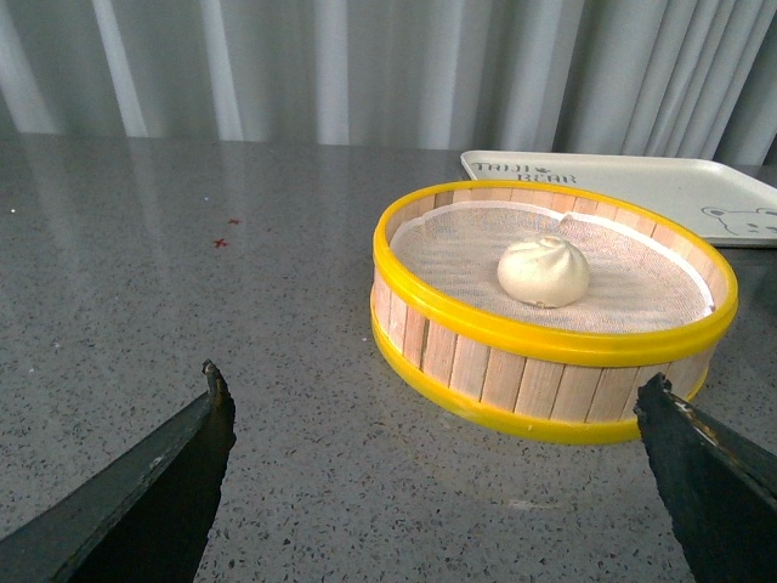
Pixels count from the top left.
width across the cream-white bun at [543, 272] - 5.8 centimeters
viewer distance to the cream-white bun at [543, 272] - 30.2 centimeters
